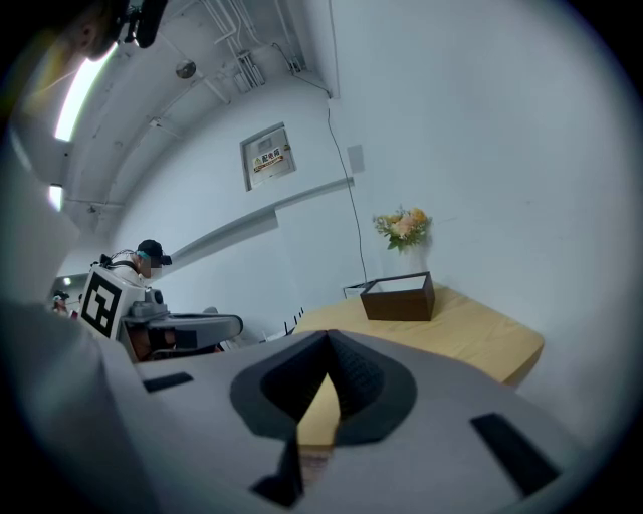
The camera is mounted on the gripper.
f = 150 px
Q1. Could you estimate how much farther the surface at (x=222, y=207) is from the camera than the box near (x=399, y=298)? No need to be exact.
A1. 817 mm

Q2. Of the surface at (x=241, y=125) and the surface at (x=447, y=336), which is a longer way from the camera?
A2. The surface at (x=241, y=125)

Q3. What's the range from the camera to the surface at (x=399, y=339)? No need to be exact.
A3. 321 mm

Q4. Camera distance of the surface at (x=203, y=191)? No need to be exact.
A4. 1229 mm

Q5. Estimate the camera's range to the surface at (x=279, y=271). No need to be exact.
A5. 1284 mm

Q6. Give the 3D distance separating the surface at (x=279, y=271) and the box near (x=399, y=298). No need to be exact.
A6. 1082 mm

